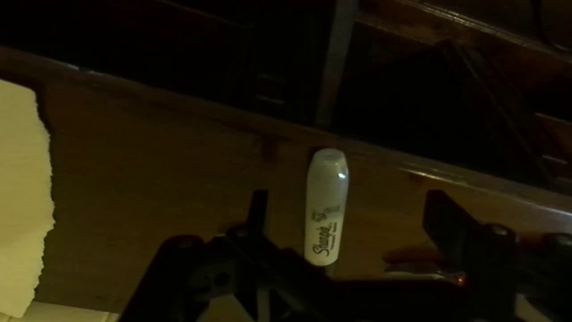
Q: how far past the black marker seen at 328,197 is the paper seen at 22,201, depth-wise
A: 0.032 meters
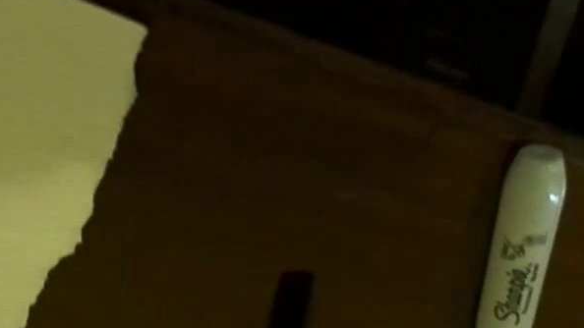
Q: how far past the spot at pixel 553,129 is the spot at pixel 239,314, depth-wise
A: 0.086 meters
